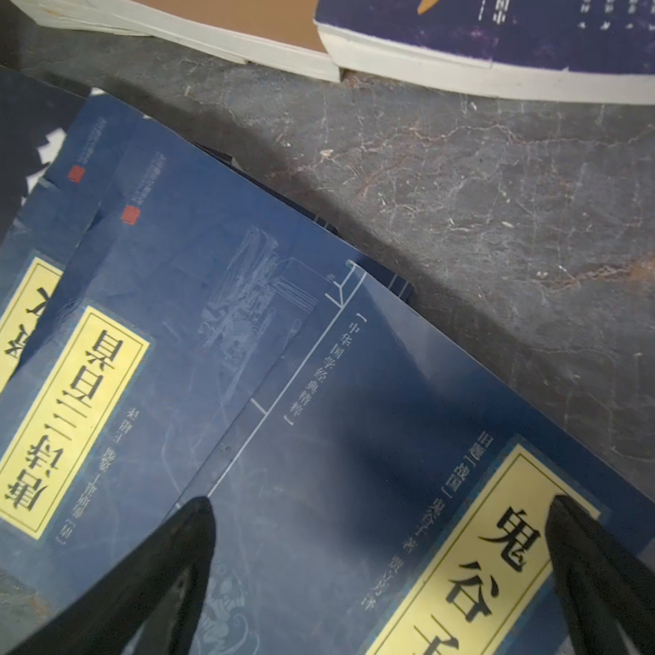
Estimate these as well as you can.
Would the dark blue book @ 200,274 remain out ahead of the end effector after it moves 11 cm forward? True or false?
False
Should the TCP slide left or right to align with the dark blue book @ 200,274? Reply in plain English.
The dark blue book @ 200,274? left.
wrist camera vertical offset from the tool axis to the dark blue book @ 200,274
Reply in plain English.
3.4 cm up in the wrist view.
